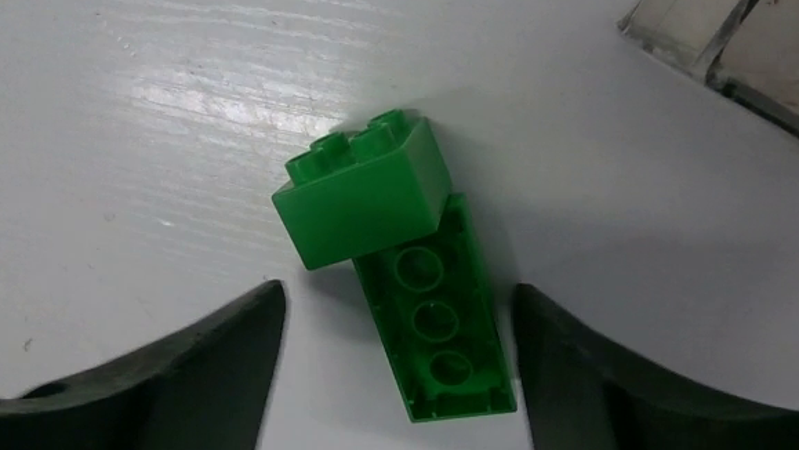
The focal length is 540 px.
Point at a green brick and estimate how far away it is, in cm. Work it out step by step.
Pixel: (367, 192)
Edges: (340, 133), (383, 248)
Size in the image = √((383 − 340)² + (248 − 133)²) = 123 px
Actual size ≈ 2.8 cm
Depth = focal length × actual size ÷ size in the image = 540 × 2.8 ÷ 123 = 12.3 cm
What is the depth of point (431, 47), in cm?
12.7
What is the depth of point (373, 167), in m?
0.112
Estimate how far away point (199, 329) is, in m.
0.106
